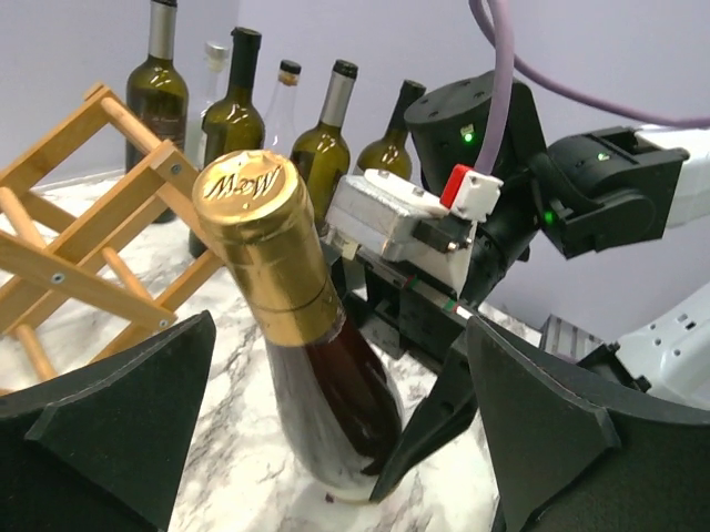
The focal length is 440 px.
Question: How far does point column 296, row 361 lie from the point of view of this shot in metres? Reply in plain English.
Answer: I'd say 0.161 metres.

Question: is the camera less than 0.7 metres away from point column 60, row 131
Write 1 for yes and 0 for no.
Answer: 1

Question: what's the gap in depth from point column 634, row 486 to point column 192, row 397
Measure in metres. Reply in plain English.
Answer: Looks like 0.070 metres.

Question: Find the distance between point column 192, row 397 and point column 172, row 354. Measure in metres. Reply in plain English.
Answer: The distance is about 0.020 metres.

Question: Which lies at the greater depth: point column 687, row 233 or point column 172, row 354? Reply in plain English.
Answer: My answer is point column 687, row 233.

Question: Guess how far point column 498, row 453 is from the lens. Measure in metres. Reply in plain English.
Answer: The depth is 0.118 metres.

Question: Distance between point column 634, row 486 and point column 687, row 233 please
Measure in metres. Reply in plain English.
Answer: It's about 0.713 metres.

